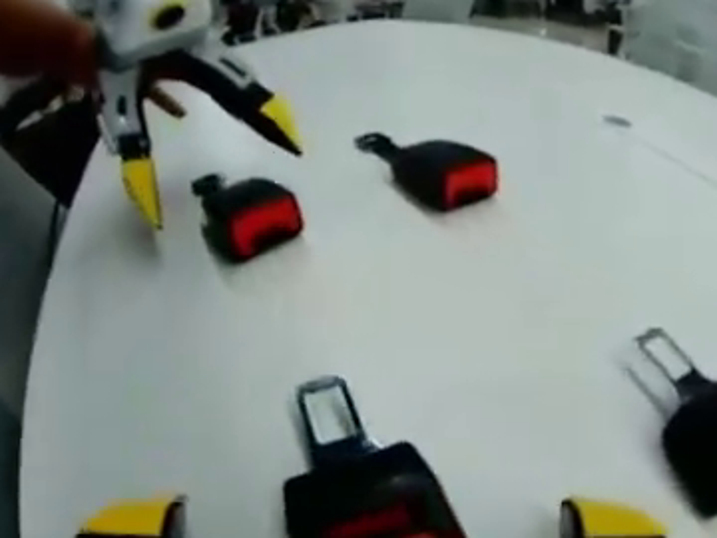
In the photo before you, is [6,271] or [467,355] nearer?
[467,355]

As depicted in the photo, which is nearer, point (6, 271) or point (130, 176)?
point (130, 176)

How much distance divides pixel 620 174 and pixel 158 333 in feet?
1.209

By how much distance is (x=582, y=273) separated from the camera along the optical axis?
212mm

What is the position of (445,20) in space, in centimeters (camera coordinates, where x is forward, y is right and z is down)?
(142.6, 33.7, -98.9)

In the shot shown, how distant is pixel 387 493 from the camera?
105 mm

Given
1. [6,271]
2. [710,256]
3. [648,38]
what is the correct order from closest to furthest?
[710,256], [6,271], [648,38]

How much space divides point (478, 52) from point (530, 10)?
18.898 ft

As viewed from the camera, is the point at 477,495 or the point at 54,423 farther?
the point at 54,423

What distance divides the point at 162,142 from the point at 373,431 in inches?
19.77

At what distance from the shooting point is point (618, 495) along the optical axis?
0.116 m

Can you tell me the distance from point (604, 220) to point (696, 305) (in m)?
0.091

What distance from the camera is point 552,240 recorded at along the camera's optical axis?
23.8 cm

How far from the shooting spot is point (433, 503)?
4.00 inches

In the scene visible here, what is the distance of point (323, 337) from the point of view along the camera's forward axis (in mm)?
196

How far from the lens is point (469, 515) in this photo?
0.122 m

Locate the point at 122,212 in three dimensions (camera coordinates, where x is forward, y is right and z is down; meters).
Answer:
(0.349, -0.221, -0.059)

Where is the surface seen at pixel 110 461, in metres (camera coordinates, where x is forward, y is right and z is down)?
(0.150, -0.112, 0.083)

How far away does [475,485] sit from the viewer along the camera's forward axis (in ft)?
0.428

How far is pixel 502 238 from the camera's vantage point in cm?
24.4

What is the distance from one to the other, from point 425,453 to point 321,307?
0.311 feet

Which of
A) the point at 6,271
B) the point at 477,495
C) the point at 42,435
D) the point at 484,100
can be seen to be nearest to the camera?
the point at 477,495

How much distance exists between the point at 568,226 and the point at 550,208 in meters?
0.024
